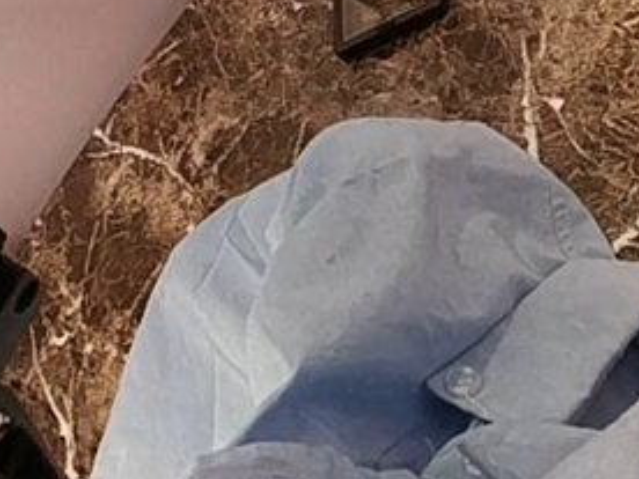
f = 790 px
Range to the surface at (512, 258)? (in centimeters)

The surface at (512, 258) sits about 27.1 centimeters away.

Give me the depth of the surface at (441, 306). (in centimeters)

Depth: 25.6 centimeters.

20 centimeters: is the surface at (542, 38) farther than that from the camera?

Yep.

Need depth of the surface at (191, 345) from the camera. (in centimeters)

Estimated at 40.6 centimeters.

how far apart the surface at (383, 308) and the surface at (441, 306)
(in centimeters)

About 2.2 centimeters.

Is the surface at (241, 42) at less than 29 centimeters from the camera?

Nope.

